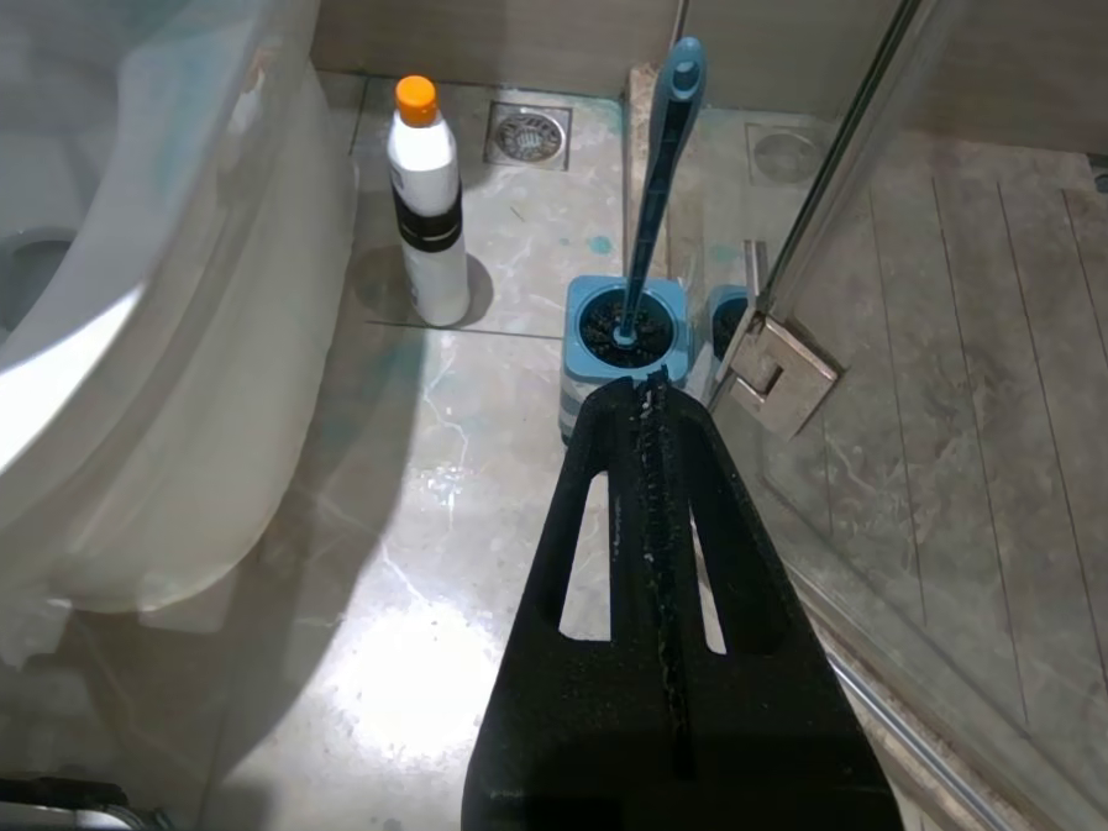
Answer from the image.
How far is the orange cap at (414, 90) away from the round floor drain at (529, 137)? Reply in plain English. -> The straight-line distance between the orange cap at (414, 90) and the round floor drain at (529, 137) is 0.373 m.
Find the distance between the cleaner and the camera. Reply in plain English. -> The cleaner appears at a camera distance of 0.657 m.
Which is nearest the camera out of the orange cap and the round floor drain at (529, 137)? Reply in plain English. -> Looking at the orange cap and the round floor drain at (529, 137), what sits nearer the lens is the orange cap.
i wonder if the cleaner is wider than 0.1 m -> no
